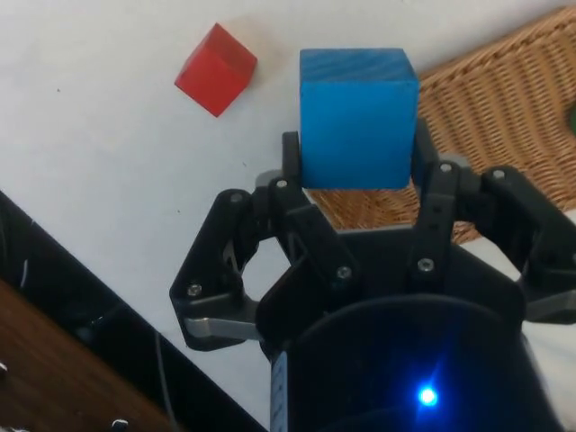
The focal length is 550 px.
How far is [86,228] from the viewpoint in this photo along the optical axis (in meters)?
0.694

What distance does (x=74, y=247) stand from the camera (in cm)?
72.2

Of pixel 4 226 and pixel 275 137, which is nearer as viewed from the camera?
pixel 275 137

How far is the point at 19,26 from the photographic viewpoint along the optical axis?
52.1cm

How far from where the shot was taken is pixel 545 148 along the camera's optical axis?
0.532 meters

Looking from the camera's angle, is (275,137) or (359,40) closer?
(359,40)

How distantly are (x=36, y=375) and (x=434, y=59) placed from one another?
92.0 cm

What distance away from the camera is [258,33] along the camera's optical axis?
0.498 metres

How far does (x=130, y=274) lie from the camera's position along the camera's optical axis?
74.3 cm

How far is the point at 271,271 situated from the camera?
0.709m

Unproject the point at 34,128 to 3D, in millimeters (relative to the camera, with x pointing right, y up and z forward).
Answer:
(-277, 106, 599)

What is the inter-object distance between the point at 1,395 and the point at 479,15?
3.567 ft

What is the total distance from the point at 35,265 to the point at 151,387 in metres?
0.424

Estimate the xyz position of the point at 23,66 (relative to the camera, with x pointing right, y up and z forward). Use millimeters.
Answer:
(-264, 159, 549)

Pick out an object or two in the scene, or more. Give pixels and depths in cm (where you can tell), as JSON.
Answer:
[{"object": "basket", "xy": [504, 100], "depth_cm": 50.2}, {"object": "blue cube", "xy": [359, 118]}]

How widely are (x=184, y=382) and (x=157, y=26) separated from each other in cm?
95.6

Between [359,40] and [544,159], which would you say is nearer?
[359,40]

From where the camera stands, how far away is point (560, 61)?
1.549ft
